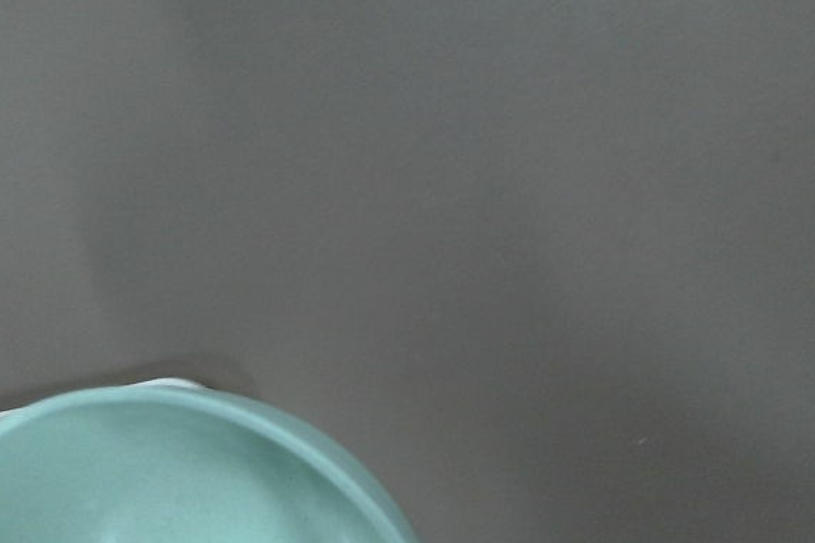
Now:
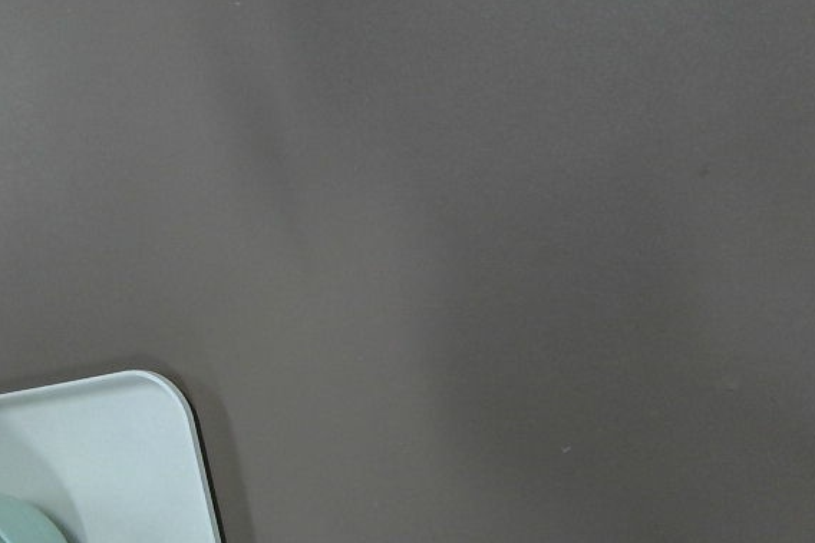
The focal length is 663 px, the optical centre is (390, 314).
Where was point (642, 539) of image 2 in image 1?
[710, 534]
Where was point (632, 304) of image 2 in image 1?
[699, 296]
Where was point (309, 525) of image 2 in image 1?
hidden
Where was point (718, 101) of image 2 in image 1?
[785, 90]
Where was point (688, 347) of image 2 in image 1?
[756, 338]
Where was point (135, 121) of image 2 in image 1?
[155, 112]
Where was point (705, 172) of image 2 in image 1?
[773, 162]
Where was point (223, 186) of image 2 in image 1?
[256, 182]
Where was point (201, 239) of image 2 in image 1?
[231, 238]
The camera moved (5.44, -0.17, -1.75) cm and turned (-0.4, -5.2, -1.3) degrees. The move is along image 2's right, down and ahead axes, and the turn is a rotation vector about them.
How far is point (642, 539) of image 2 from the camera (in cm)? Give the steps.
Same point in image 1: (710, 534)
Lens distortion: small
With the camera's turn undone = (710, 534) rotated by (0.4, 5.2, 1.3) degrees = (782, 548)
Shift in x = 782 - 642 = 140 px
Pixels from centre = 782 - 390 = 392 px
Depth = (focal length × move right - pixels from centre × move ahead) / shift = (663 × 5.44 - 392 × (-1.75)) / 140 = (3606.72 - (-686)) / 140 = 4292.72 / 140 = 30.7 cm
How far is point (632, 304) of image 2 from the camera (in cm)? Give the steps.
Same point in image 1: (699, 296)
Lens distortion: small
With the camera's turn undone = (699, 296) rotated by (0.4, 5.2, 1.3) degrees = (776, 298)
Shift in x = 776 - 632 = 144 px
Pixels from centre = 776 - 390 = 386 px
Depth = (focal length × move right - pixels from centre × move ahead) / shift = (663 × 5.44 - 386 × (-1.75)) / 144 = (3606.72 - (-675.5)) / 144 = 4282.22 / 144 = 29.7 cm
